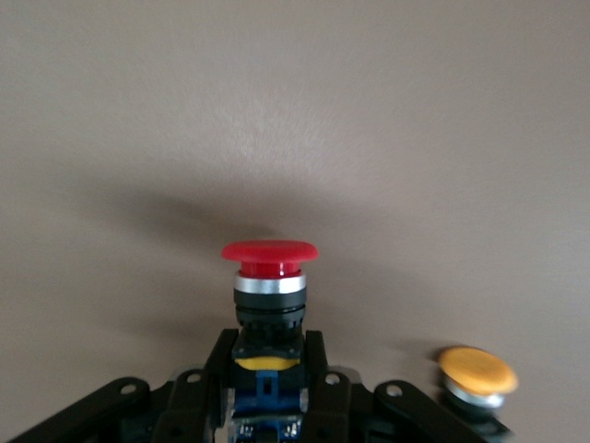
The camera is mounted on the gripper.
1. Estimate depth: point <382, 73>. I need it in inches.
7.7 in
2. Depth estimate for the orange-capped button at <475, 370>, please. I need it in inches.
8.1 in
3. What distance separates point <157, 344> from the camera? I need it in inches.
8.1 in
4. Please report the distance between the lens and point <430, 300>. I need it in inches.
8.6 in
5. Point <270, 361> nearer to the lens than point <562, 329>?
yes
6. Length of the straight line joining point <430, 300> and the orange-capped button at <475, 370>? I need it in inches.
1.8 in
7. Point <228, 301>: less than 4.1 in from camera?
no
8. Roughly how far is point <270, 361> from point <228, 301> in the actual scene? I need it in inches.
3.4 in
